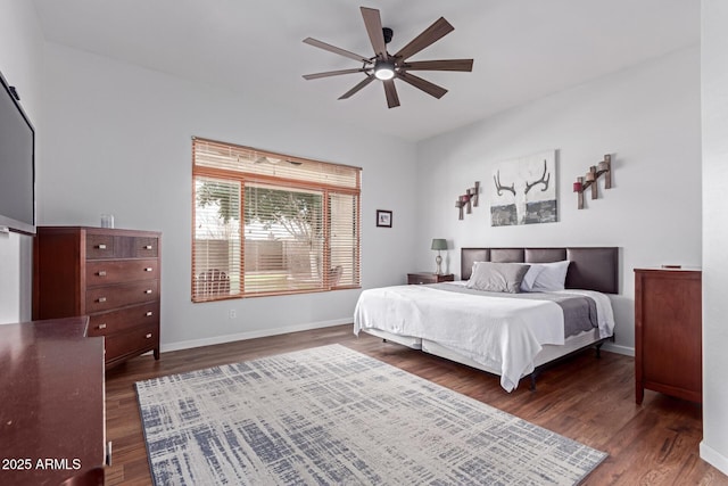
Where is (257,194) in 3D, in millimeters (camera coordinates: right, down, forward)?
(-1383, -636, 4672)

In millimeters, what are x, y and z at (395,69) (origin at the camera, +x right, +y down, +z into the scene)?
(269, -1488, 3092)

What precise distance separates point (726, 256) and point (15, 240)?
421 cm

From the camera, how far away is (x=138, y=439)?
2.15 m

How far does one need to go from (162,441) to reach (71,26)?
3.47 meters

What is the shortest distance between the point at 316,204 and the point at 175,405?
10.7 ft

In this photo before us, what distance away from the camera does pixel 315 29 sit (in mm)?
3113

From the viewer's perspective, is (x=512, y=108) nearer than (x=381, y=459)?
No

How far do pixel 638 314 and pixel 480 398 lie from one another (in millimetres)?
1338

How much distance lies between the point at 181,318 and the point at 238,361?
969mm

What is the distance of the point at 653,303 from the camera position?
2623 mm

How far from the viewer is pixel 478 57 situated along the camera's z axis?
3.57 m

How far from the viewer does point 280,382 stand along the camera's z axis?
3016 mm

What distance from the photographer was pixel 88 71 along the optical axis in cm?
352

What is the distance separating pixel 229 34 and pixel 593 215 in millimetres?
4239

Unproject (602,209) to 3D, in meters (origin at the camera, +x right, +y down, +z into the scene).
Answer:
(2.69, -0.37, 4.06)

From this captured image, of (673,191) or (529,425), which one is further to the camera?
(673,191)

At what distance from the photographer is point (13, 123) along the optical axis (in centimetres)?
156

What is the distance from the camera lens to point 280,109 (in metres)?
4.80

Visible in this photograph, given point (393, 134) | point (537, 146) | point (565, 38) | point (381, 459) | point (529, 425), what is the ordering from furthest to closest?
point (393, 134), point (537, 146), point (565, 38), point (529, 425), point (381, 459)

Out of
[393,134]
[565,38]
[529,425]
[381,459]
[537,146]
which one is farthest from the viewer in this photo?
[393,134]

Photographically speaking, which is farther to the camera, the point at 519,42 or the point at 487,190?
the point at 487,190

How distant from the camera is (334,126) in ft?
17.6
